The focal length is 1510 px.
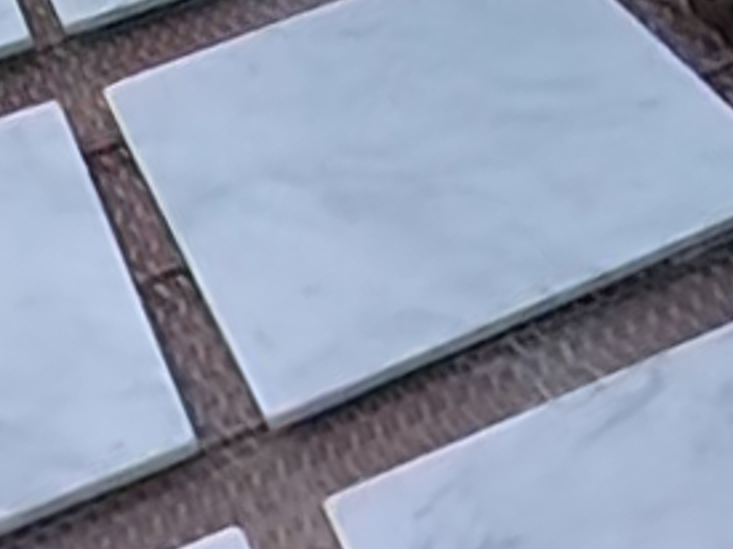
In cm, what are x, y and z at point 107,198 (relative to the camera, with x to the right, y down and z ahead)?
(-14.5, -4.3, 85.6)

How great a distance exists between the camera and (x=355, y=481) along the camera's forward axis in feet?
2.275

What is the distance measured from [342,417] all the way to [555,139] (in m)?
0.204

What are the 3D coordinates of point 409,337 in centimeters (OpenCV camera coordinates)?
(2.1, 3.0, 73.4)

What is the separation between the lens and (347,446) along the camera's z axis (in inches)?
27.93

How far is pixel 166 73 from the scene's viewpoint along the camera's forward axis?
0.902 metres

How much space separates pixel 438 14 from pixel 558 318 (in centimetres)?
25.0

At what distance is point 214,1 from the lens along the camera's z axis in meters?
0.984

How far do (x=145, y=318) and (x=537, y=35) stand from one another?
28.9 cm

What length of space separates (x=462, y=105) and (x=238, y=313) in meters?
0.180

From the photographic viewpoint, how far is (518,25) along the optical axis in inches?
35.07

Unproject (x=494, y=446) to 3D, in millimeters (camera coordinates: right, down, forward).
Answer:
(58, 76, 677)

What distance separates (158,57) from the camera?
0.961m

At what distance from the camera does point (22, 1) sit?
3.287 ft

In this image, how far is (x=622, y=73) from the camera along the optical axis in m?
0.847

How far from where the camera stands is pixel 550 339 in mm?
732
